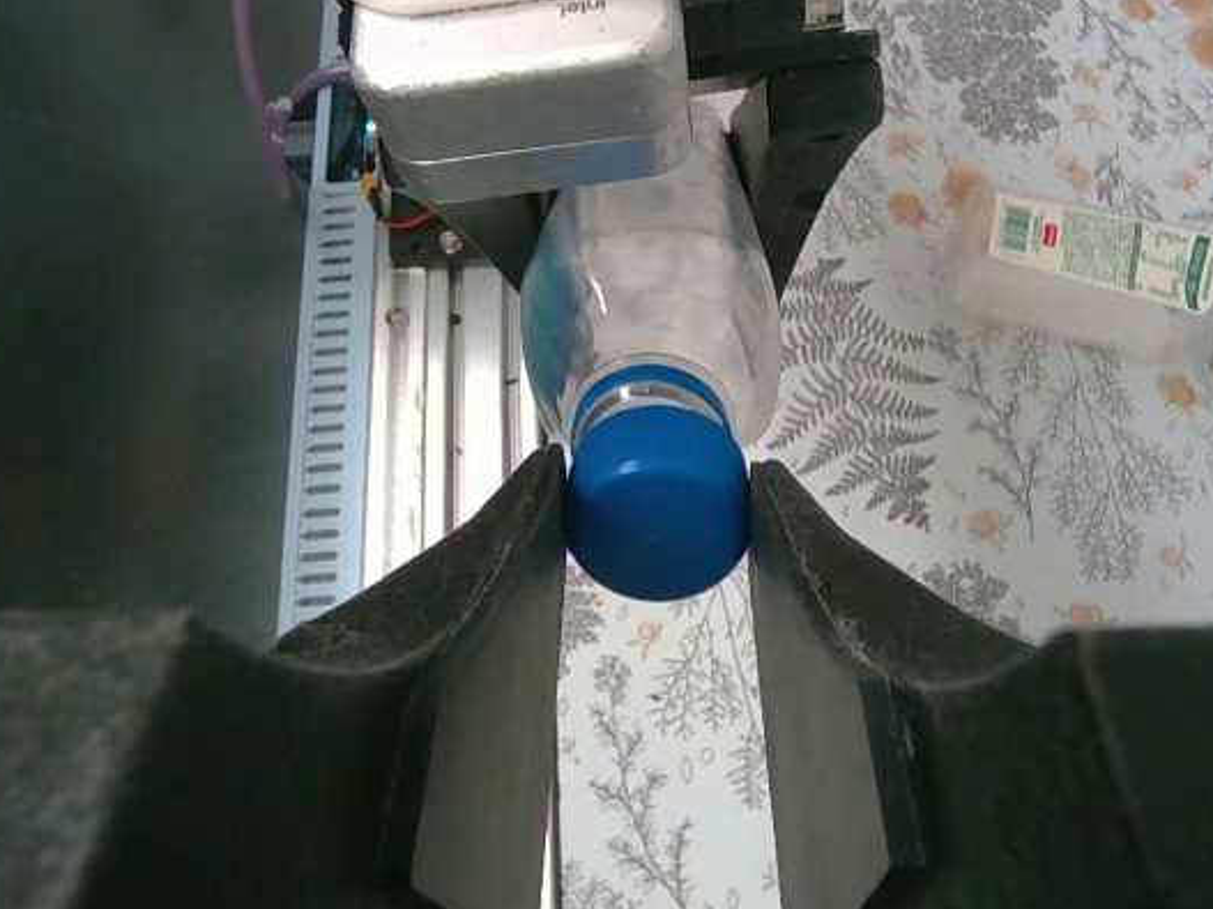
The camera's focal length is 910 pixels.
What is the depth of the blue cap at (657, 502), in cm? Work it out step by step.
True size ≈ 3.0 cm
Endpoints: (657, 406), (657, 599)
Size in the image = 599 - 406 = 193 px
Distance from the camera = focal length · true size / size in the image = 910 · 3.0 / 193 = 14.1 cm
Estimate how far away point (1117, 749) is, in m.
0.035
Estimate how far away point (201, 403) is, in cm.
48.0
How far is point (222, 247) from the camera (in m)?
0.515
